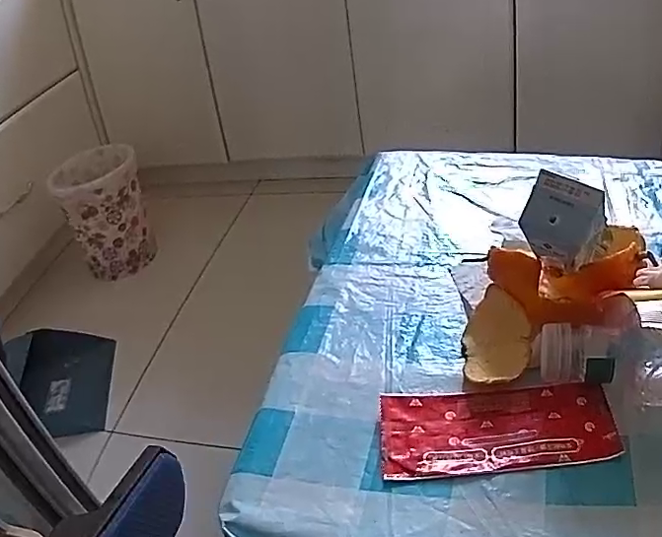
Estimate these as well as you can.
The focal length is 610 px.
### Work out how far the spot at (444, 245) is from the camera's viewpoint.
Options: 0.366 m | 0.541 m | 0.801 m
0.541 m

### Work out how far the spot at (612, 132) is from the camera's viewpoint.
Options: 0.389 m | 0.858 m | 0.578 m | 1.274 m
1.274 m

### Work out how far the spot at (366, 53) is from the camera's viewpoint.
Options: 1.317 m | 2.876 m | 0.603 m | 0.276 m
1.317 m

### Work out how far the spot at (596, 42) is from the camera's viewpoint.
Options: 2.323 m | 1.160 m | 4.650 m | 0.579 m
1.160 m

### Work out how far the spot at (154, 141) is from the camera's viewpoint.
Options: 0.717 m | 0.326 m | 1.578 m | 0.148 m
1.578 m

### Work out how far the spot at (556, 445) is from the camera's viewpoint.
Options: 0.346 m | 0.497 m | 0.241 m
0.346 m

